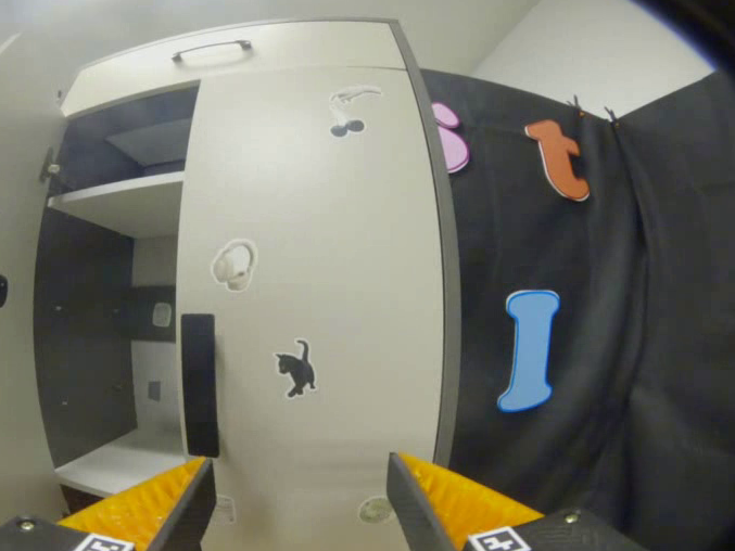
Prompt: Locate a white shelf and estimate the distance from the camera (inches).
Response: column 126, row 203, 15.1 inches

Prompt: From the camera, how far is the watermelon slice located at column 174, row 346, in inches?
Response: No watermelon slice in view, so I can't say.

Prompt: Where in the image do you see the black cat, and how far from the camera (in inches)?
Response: column 294, row 369, 12.1 inches

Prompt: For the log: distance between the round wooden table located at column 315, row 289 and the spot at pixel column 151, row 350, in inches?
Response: No round wooden table in view, so I can't say.

